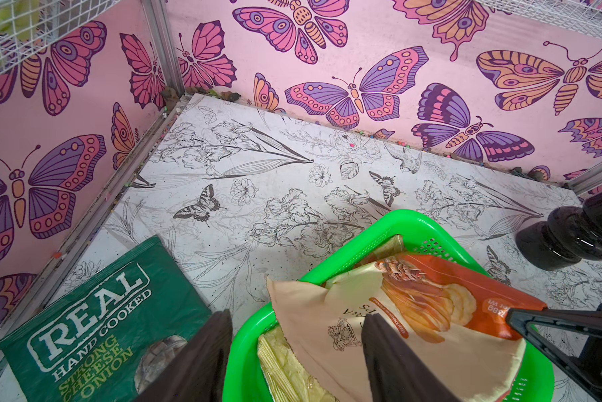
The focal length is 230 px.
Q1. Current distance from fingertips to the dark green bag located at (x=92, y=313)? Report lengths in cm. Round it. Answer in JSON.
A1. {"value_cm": 36}

